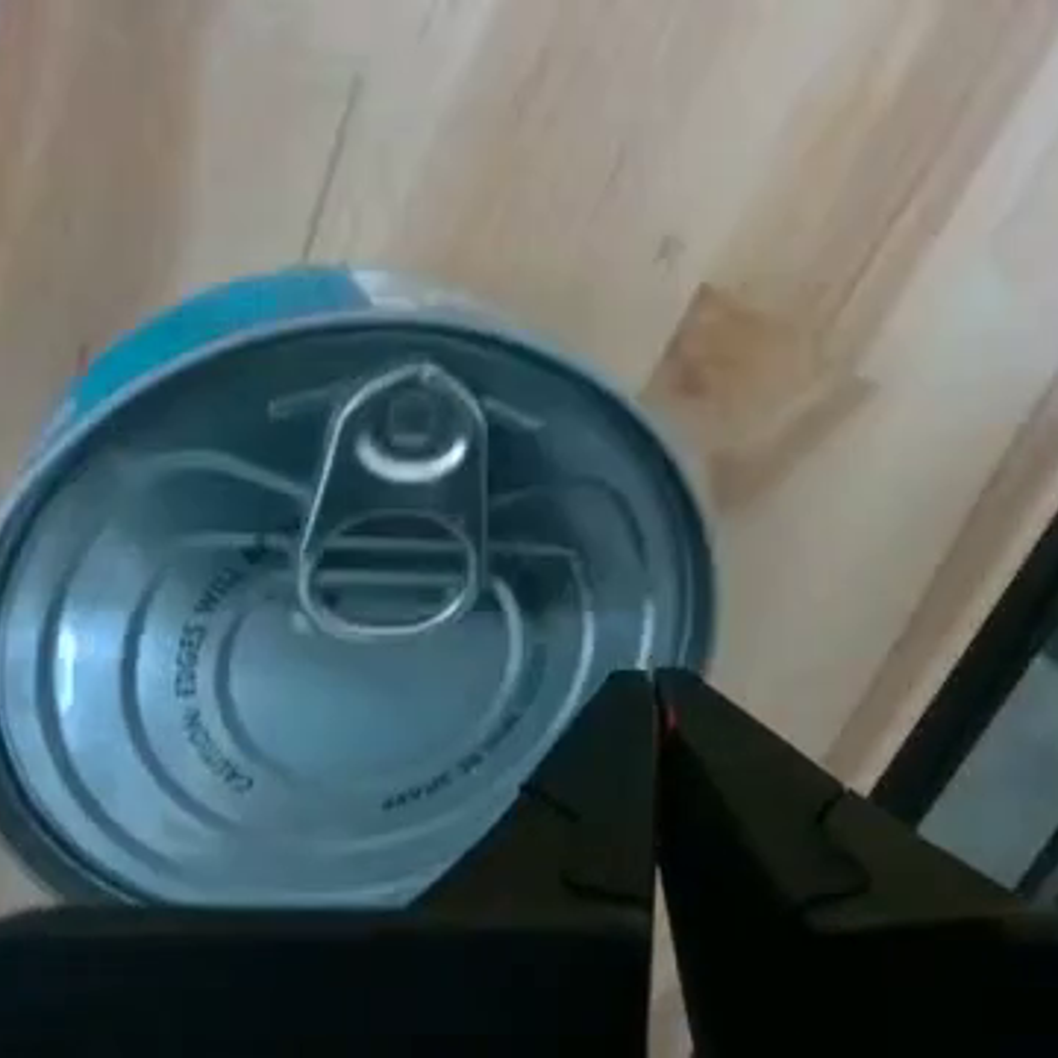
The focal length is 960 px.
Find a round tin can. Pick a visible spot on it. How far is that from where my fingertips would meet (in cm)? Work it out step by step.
Where the fingertips would meet: pixel (654, 703), depth ≈ 11.0 cm
Round tin can: pixel (345, 542), depth ≈ 10.1 cm
Forward = object depth − fingertip depth = 10.1 − 11.0 = -0.9 cm
Right of the fingertips ≈ -3.4 cm
Down from the fingertips ≈ -1.9 cm
Straight-line distance = √(forward² + right² + down²) = √((-0.9)² + (-3.4)² + (-1.9)²) = 4.0 cm
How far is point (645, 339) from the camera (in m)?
0.139
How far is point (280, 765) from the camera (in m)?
0.110
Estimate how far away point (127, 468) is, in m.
0.090
